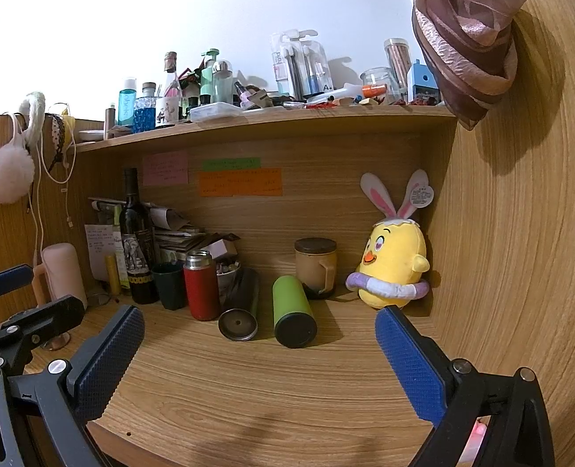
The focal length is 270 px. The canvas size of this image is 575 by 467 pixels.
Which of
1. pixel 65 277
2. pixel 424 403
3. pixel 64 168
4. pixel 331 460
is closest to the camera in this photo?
pixel 424 403

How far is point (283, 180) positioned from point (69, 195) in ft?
1.698

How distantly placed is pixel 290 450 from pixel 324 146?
0.559 meters

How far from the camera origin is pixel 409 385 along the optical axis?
0.254 feet

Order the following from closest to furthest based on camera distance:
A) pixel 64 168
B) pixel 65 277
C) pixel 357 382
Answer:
1. pixel 357 382
2. pixel 65 277
3. pixel 64 168

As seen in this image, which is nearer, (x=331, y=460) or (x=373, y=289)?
(x=331, y=460)

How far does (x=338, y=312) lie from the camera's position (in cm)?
52.2

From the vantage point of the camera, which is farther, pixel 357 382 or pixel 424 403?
pixel 357 382

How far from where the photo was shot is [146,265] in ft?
1.708

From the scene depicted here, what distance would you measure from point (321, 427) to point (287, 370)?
0.115m

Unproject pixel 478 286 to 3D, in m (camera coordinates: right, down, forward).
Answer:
(0.252, 0.068, 0.288)

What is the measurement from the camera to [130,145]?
1.524ft

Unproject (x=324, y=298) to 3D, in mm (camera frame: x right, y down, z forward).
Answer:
(82, 139, 576)

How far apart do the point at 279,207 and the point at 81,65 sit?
912mm

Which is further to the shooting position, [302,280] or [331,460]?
[302,280]

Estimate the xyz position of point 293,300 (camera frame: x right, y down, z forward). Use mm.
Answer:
(10, 111, 442)

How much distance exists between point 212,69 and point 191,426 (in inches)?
24.43

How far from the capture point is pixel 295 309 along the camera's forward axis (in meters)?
0.409

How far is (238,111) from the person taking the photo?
397 mm

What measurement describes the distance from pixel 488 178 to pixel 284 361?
0.376 metres

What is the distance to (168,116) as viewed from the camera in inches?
17.17

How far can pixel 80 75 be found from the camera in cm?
65.2

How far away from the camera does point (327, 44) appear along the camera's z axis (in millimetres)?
541
